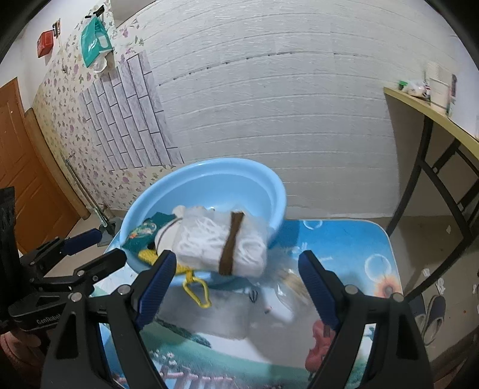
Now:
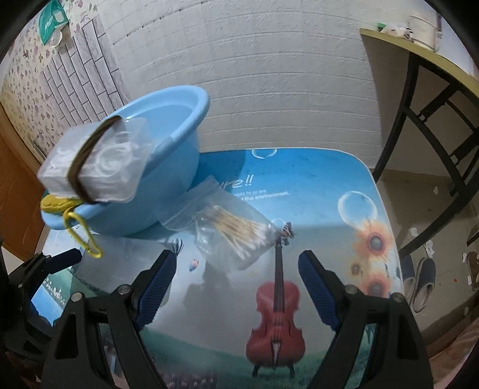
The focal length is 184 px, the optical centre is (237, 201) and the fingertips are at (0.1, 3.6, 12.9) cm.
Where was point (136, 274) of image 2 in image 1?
[230, 318]
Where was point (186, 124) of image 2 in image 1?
[279, 215]
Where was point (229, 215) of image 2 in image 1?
[295, 275]
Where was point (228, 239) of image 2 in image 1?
[296, 292]
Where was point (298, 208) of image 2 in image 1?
[339, 268]
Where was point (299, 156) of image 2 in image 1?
[338, 228]
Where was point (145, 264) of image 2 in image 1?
[234, 310]
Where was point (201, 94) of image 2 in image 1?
[275, 178]
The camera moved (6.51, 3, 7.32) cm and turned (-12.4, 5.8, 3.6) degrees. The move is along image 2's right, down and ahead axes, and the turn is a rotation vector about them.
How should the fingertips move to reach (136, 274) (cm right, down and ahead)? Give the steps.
Match in image 1: (230, 318)
Lens distortion: too large to triangulate
Estimated depth ≈ 13.2 cm
Right of the camera ≈ -8.6 cm
Down from the camera ≈ 6.3 cm
Offset = (right, down, depth) - fingertips = (-8.6, 6.3, 13.2) - (0.1, 3.6, 12.9) = (-8.7, 2.7, 0.3) cm
Is that point where the fingertips would close? no
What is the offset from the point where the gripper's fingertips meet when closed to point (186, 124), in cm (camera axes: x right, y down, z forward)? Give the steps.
Match in image 1: (279, 215)
Lens distortion: small
Without the rotation = (279, 215) rotated by (12.4, -5.8, -3.6) degrees = (260, 173)
Disparity in x = 260 - 186 = 74 px
Pixels from centre = 260 - 237 = 23 px
Depth = (focal length × move right - pixels from centre × move ahead) / disparity = (184 × 6.51 - 23 × 7.32) / 74 = (1197.84 - 168.36) / 74 = 1029.48 / 74 = 13.9 cm
Right of the camera ≈ -4.2 cm
Down from the camera ≈ -6.5 cm
Offset = (right, down, depth) - fingertips = (-4.2, -6.5, 13.9) - (0.1, 3.6, 12.9) = (-4.3, -10.1, 1.0) cm
Is that point where the fingertips would close? no
